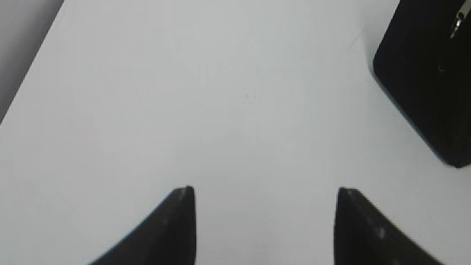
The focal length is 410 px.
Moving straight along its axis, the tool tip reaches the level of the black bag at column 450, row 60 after 25 centimeters.
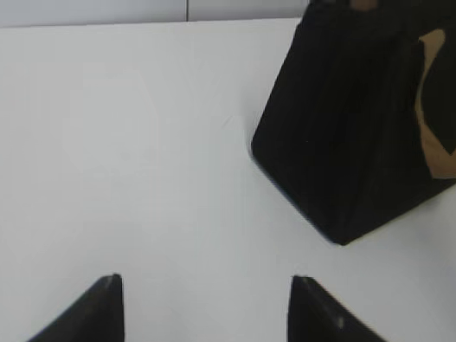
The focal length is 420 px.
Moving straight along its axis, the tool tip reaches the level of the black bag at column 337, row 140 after 24 centimeters.
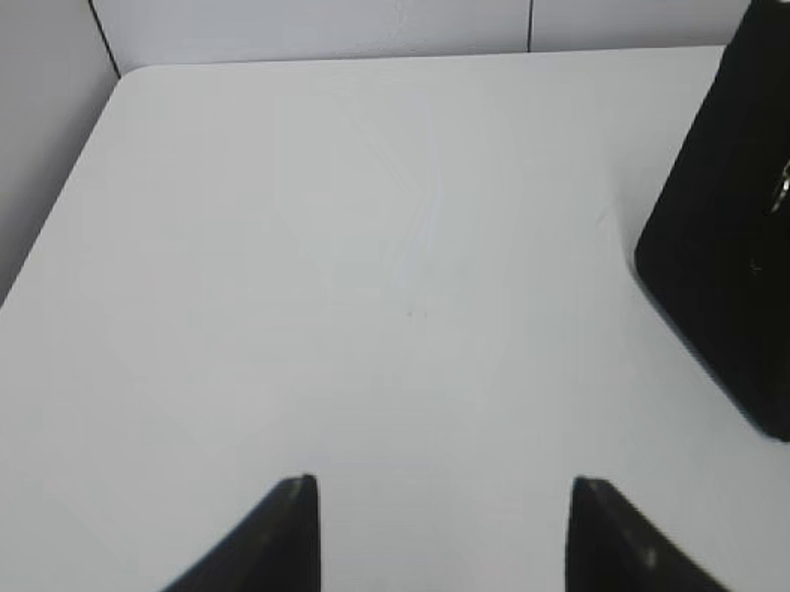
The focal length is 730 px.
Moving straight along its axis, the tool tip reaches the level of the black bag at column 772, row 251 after 25 centimeters.
